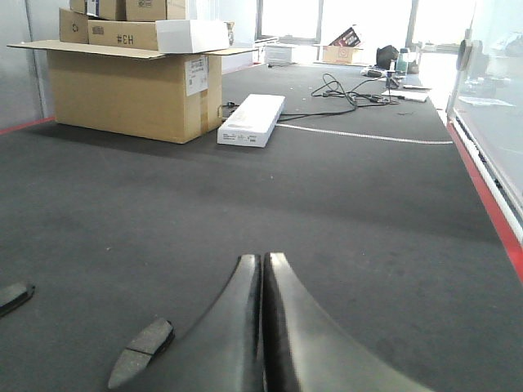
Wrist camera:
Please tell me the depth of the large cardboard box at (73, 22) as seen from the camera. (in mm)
The depth is 1184 mm.

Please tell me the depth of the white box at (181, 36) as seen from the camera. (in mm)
The depth is 963 mm.

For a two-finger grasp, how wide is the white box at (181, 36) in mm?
Maybe 75 mm.

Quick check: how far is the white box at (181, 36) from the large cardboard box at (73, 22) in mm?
Somewhere around 434 mm.

